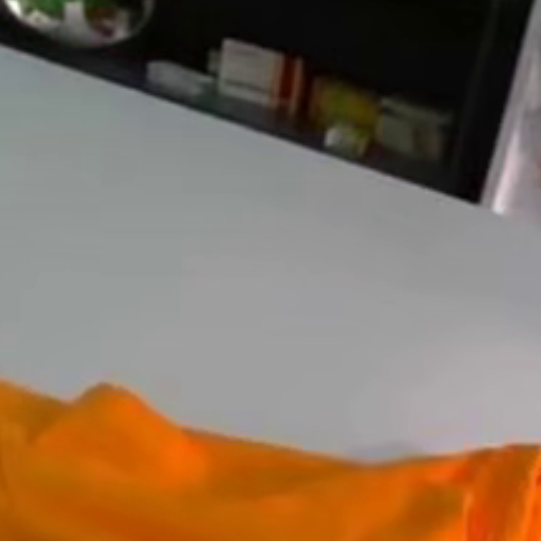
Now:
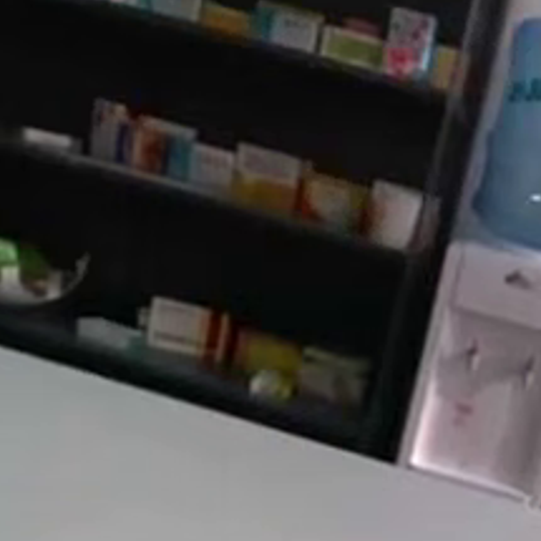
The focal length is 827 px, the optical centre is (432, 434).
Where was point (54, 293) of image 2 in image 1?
[121, 33]
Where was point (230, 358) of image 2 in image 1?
[304, 109]
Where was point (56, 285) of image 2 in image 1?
[123, 25]
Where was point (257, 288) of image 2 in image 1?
[332, 29]
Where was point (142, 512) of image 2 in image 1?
[193, 227]
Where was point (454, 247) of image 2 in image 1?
out of view
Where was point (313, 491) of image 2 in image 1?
[372, 219]
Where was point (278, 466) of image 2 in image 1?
[337, 193]
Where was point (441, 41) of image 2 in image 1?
out of view
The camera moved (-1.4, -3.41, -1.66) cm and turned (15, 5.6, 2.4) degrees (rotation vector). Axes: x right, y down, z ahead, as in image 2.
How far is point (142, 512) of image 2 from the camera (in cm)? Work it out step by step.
Match in image 1: (193, 227)
Lens distortion: small
With the camera's turn undone = (193, 227) rotated by (-15, -5.6, -2.4) degrees = (107, 456)
Shift in y = 456 - 512 = -56 px
Pixels from centre = 456 - 434 = 22 px
Depth = (focal length * move down - pixels from centre * move ahead) / shift = (827 * (-3.41) - 22 * (-1.66)) / (-56) = (-2820.07 - (-36.52)) / (-56) = -2783.55 / (-56) = 49.7 cm
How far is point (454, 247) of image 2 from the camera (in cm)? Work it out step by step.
Match in image 1: out of view, so can't triangulate
Depth by eye: about 152.0 cm
